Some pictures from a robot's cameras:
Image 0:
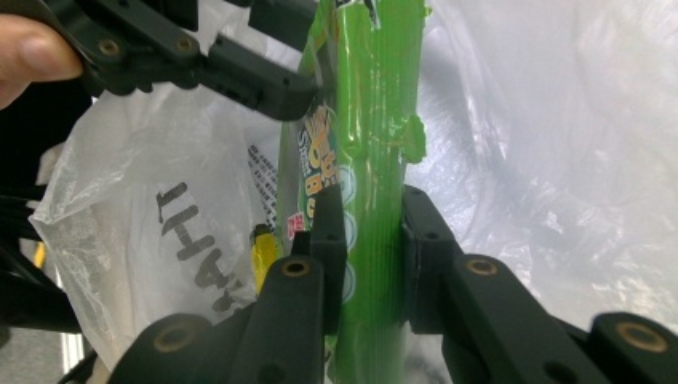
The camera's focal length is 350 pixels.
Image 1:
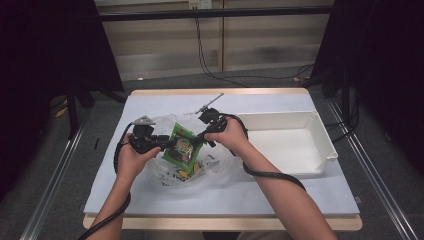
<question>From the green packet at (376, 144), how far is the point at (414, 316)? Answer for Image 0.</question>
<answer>4.1cm</answer>
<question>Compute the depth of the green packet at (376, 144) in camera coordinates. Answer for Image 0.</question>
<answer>8.5cm</answer>
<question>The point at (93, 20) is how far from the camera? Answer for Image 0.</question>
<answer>11.5cm</answer>
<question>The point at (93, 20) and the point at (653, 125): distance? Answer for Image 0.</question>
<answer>23.8cm</answer>
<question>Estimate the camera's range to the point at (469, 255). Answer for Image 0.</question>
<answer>7.4cm</answer>
